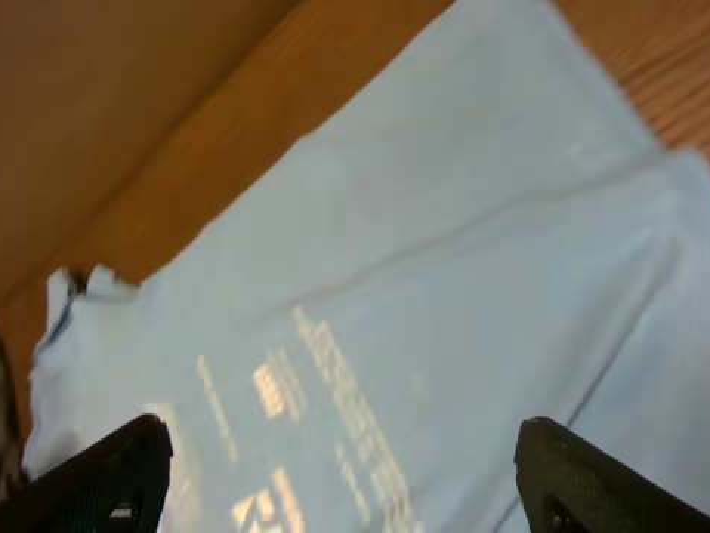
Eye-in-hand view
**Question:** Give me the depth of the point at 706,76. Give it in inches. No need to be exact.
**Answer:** 11 in

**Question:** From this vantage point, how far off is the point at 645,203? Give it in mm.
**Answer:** 273 mm

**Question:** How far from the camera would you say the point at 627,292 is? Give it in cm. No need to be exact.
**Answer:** 27 cm

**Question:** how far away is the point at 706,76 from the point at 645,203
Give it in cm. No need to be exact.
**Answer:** 8 cm

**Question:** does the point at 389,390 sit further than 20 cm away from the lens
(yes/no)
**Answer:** yes

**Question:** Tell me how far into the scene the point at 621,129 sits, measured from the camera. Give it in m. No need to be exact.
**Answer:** 0.29 m

